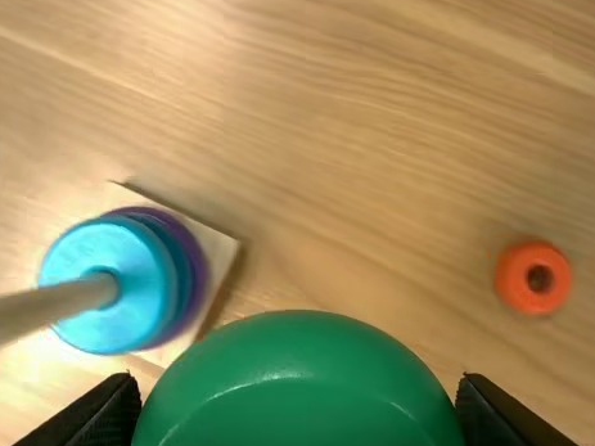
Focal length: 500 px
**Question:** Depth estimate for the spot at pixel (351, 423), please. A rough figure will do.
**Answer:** About 0.08m.

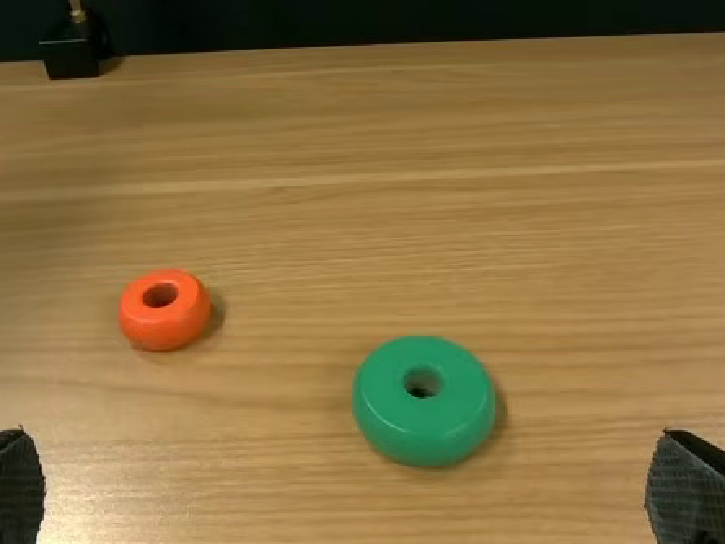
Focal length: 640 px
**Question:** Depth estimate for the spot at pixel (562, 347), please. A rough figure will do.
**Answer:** About 0.30m.

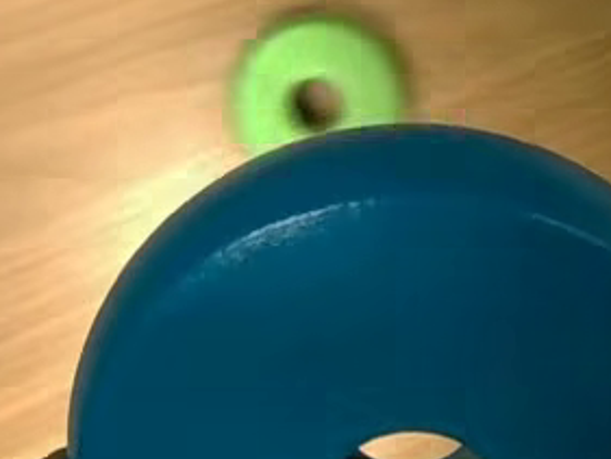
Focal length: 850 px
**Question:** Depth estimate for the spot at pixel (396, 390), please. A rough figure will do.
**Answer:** About 0.07m.

